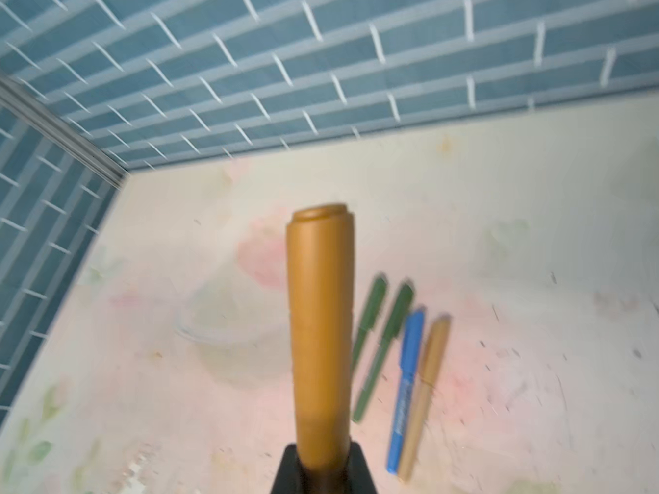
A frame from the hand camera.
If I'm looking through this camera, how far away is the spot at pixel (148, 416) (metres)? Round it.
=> 0.41 m
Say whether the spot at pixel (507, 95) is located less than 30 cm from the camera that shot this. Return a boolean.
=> false
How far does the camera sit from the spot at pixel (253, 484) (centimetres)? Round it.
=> 32 cm
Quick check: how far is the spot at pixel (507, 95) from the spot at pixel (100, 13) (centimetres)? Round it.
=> 50 cm
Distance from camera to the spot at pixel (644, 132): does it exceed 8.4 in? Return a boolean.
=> true
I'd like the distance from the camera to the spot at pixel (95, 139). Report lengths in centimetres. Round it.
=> 67 cm
